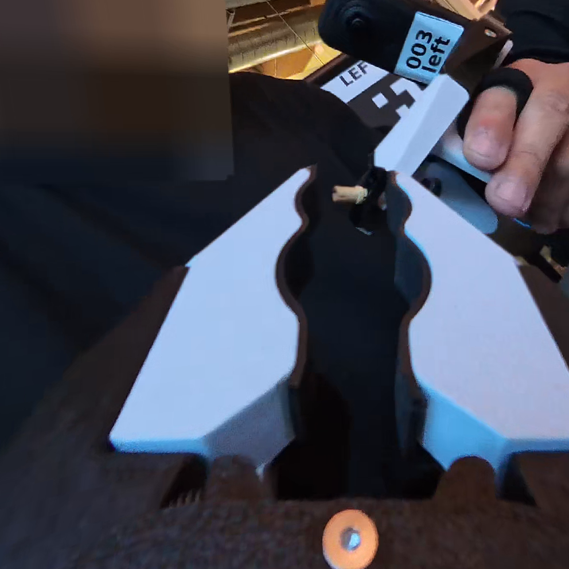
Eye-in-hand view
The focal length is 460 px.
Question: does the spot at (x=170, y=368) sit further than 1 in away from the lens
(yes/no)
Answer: yes

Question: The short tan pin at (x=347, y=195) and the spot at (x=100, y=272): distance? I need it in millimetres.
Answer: ~198 mm

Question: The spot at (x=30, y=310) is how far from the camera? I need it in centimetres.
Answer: ~28.0 cm

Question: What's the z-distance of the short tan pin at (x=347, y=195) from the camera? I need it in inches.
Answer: ~5.6 in

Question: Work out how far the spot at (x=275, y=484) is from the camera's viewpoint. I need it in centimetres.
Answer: ~25.5 cm

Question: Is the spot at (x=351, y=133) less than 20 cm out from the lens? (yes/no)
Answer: no

